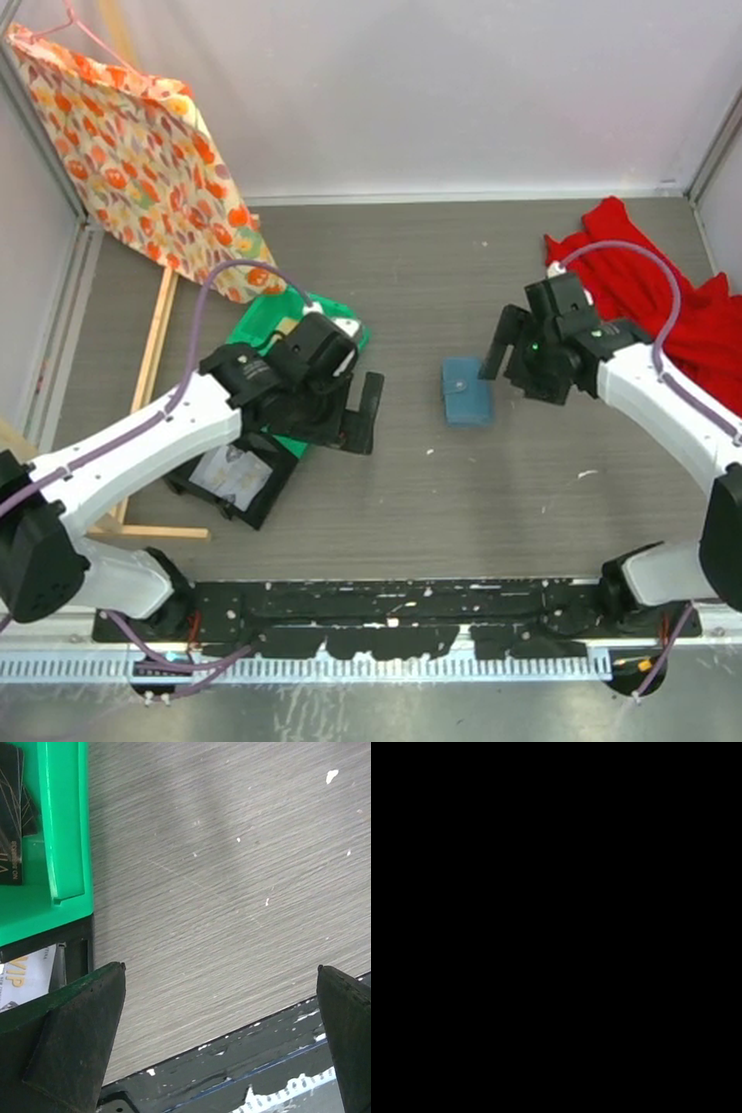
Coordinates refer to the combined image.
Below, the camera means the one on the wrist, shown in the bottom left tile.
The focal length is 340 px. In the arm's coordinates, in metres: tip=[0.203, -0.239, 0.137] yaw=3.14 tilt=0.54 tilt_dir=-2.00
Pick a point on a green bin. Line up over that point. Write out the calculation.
Green bin: at (64, 819)
Going straight down, the gripper lands at: (184, 895)
Error right in the picture: about -0.069 m
Error up in the picture: about 0.060 m
Picture right, in the arm's axes = (cos(yaw), sin(yaw)) = (cos(3.14), sin(3.14)) = (-1.000, 0.002)
Picture up, in the arm's axes = (-sin(yaw), cos(yaw)) = (-0.002, -1.000)
Move = error right * picture right + error up * picture up = -0.069 * (-1.000, 0.002) + 0.060 * (-0.002, -1.000) = (0.069, -0.060) m
Target = tip + move = (0.203, -0.239) + (0.069, -0.060) = (0.272, -0.299) m
Length of the move = sqrt(0.069^2 + (-0.060)^2) = 0.091 m
Lined up already (within 0.02 m)? 0.091 >= 0.02, so no
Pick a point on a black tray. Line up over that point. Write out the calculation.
Black tray: at (74, 954)
Going straight down, the gripper lands at: (184, 895)
Error right in the picture: about -0.078 m
Error up in the picture: about -0.025 m
Picture right, in the arm's axes = (cos(yaw), sin(yaw)) = (cos(3.14), sin(3.14)) = (-1.000, 0.002)
Picture up, in the arm's axes = (-sin(yaw), cos(yaw)) = (-0.002, -1.000)
Move = error right * picture right + error up * picture up = -0.078 * (-1.000, 0.002) + (-0.025) * (-0.002, -1.000) = (0.078, 0.025) m
Target = tip + move = (0.203, -0.239) + (0.078, 0.025) = (0.281, -0.214) m
Length of the move = sqrt(0.078^2 + 0.025^2) = 0.082 m
Lined up already (within 0.02 m)? 0.082 >= 0.02, so no
